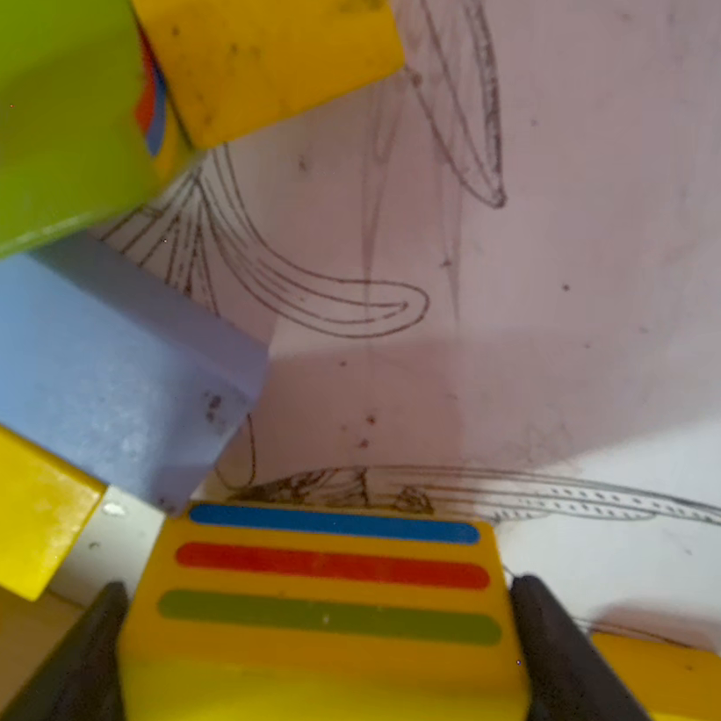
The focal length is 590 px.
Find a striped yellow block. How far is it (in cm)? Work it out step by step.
Position in the image: (324, 670)
Opposite edges: (122, 631), (525, 673)
Apparent span = sqrt((525 - 122)^2 + (673 - 631)^2) = 405 px
Physical span: about 5.5 cm
Distance = focal length * physical span / apparent span = 590 * 5.5 / 405 = 8.0 cm
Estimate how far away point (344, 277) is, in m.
0.10
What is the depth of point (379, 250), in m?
0.10
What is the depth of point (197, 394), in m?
0.09
